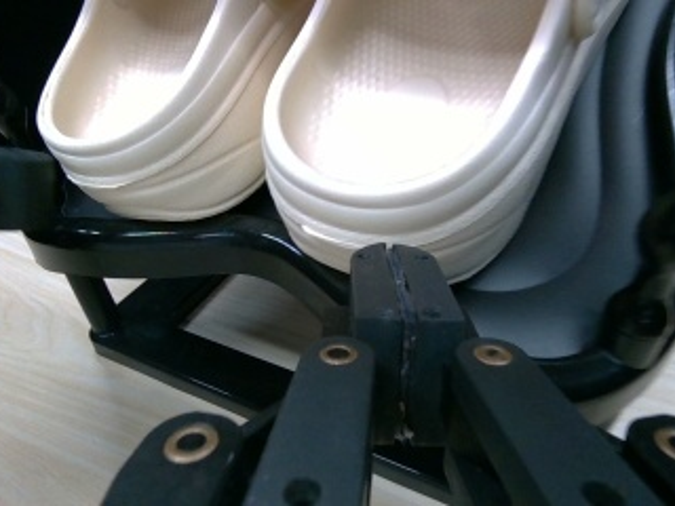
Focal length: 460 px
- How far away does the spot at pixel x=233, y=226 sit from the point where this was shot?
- It's roughly 17.4 cm from the lens.
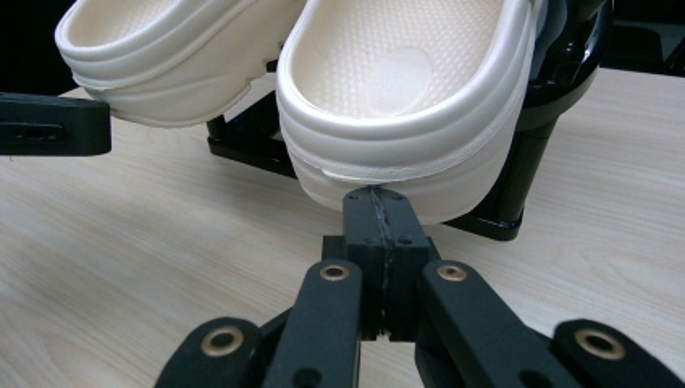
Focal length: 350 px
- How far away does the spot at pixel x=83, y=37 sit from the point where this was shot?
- It's roughly 17.0 cm from the lens.
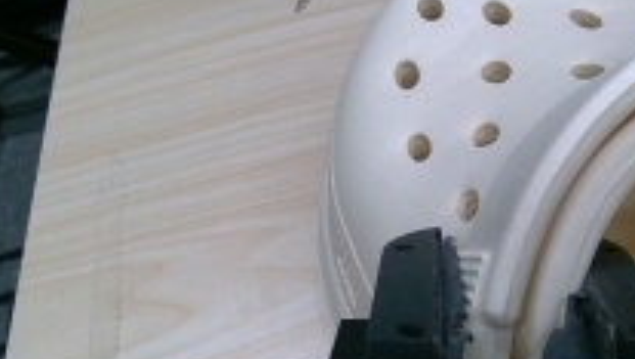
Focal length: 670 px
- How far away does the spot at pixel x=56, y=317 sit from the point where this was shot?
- It's roughly 22.6 cm from the lens.
